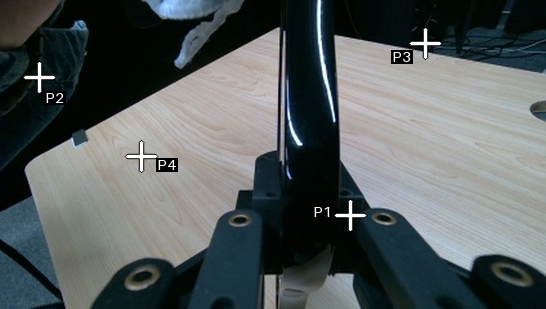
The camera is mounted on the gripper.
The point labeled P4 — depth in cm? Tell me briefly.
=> 40.5 cm.
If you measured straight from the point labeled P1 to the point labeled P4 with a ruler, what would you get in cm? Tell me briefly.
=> Approximately 38.9 cm.
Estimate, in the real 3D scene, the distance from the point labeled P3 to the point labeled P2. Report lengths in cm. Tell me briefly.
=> Roughly 190.5 cm in a straight line.
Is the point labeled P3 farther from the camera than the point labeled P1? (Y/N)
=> Y
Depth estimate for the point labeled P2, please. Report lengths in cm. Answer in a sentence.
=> The depth is 17.6 cm.
